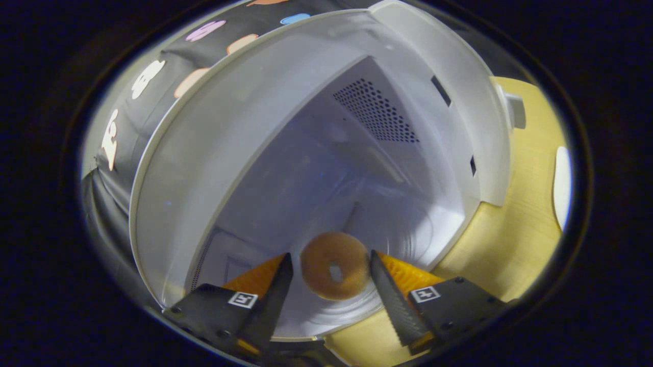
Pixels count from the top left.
[request] Find the distance between the doughnut near (x=334, y=264) and the camera. Tell me briefly.
[reply] The doughnut near (x=334, y=264) sits about 12.5 cm away.
[request] Estimate how far from the lens point (x=375, y=269) is. Tell me briefly.
[reply] It's 12.1 cm away.
[request] Distance of point (x=432, y=218) from the lens? Tell me briefly.
[reply] Approximately 15.2 cm.
[request] How long would a straight line from the doughnut near (x=334, y=264) to point (x=440, y=163) be? Tell me briefly.
[reply] Around 12.1 cm, point to point.
[request] How far back from the lens is point (x=347, y=294)? Tell me briefly.
[reply] It's 10.8 cm away.
[request] Report the depth value at point (x=378, y=140). Tell me briefly.
[reply] I'd estimate 12.4 cm.
[request] what depth is point (x=348, y=293) at
Tell me briefly.
[reply] The camera is 10.9 cm from point (x=348, y=293).
[request] From this vantage point, how far off is point (x=411, y=254)? Tell me briefly.
[reply] The depth is 14.6 cm.
